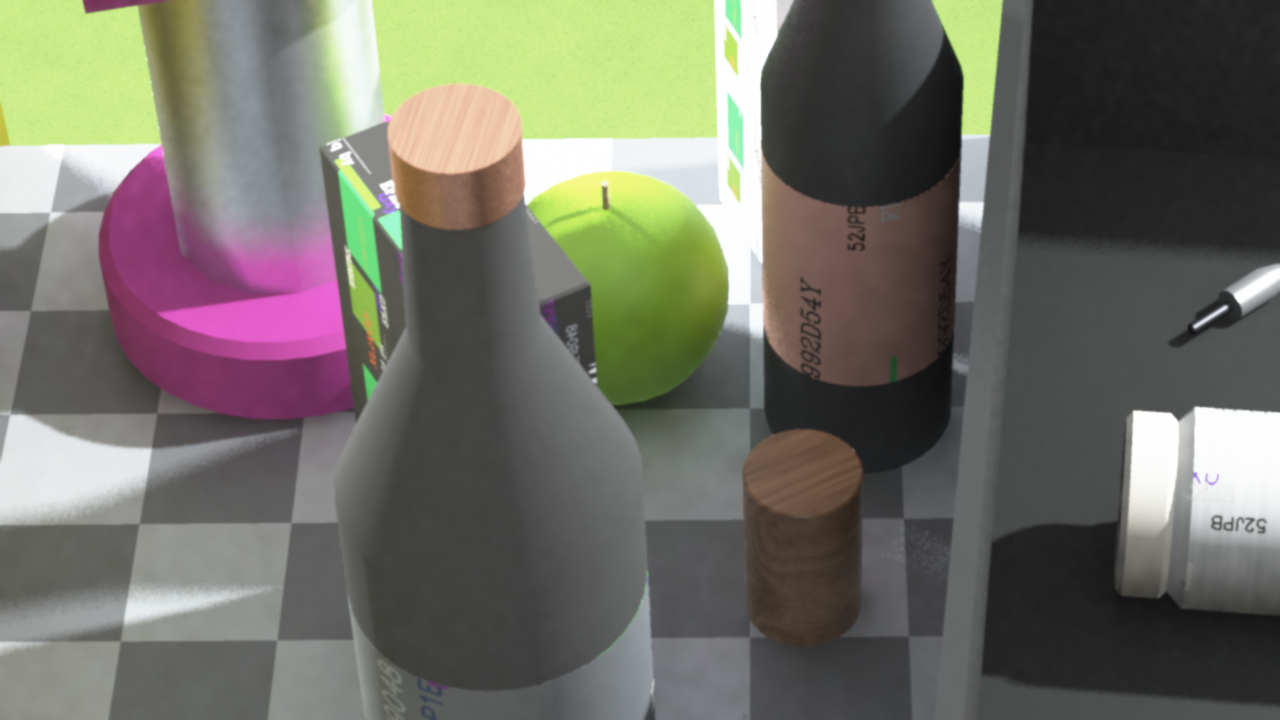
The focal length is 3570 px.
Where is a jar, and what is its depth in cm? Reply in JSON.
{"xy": [1201, 510], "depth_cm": 103.7}
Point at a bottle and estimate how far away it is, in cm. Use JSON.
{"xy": [488, 463], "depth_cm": 83.8}
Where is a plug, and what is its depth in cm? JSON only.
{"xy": [1242, 297], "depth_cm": 115.8}
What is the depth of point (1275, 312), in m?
1.166
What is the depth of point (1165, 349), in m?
1.156
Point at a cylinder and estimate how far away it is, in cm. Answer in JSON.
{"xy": [803, 537], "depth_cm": 104.1}
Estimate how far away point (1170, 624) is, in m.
1.075
